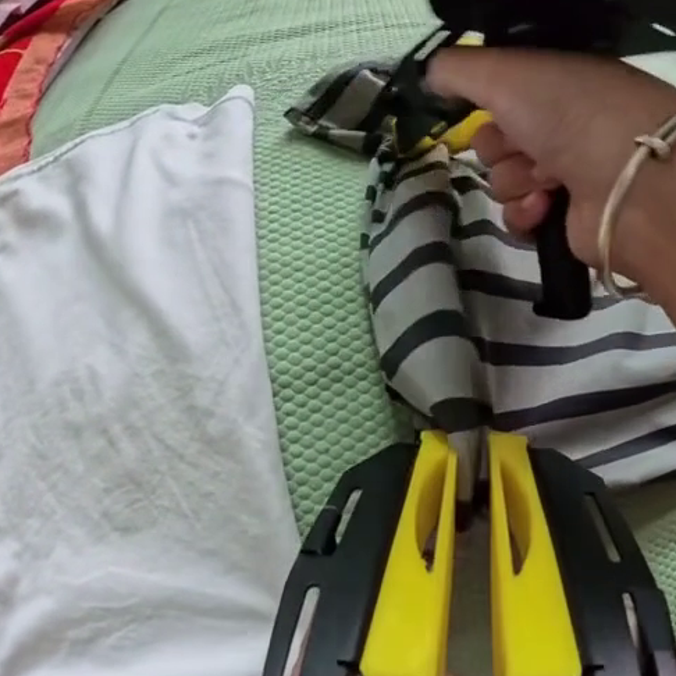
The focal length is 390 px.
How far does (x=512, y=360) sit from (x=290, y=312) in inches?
4.68

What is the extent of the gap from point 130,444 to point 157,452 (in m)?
0.018

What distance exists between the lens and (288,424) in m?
0.197

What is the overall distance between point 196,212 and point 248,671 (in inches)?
9.52

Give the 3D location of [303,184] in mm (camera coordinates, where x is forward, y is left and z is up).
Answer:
(250, 25, 96)

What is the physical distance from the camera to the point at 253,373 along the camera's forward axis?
0.191 m

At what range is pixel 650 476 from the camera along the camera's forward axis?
16.8 cm

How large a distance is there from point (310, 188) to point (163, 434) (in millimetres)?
161

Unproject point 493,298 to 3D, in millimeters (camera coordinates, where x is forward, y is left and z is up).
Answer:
(198, -79, 23)

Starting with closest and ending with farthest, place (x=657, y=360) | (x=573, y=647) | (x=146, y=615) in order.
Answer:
(x=573, y=647) → (x=146, y=615) → (x=657, y=360)

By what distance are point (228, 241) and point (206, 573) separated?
0.166m

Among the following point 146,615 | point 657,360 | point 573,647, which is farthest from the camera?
point 657,360

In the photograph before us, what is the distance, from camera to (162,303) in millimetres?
207

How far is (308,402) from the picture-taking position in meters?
0.200

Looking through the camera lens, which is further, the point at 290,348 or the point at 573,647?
the point at 290,348

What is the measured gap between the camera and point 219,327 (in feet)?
0.650

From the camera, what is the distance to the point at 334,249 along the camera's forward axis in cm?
22.9

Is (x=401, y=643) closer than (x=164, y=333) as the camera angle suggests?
Yes

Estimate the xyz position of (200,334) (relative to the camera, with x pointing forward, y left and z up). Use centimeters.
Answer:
(19.8, 6.8, 0.4)

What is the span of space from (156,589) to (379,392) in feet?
0.505

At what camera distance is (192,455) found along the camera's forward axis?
18.4 centimetres

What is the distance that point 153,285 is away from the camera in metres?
0.212

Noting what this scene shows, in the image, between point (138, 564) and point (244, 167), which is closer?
point (138, 564)
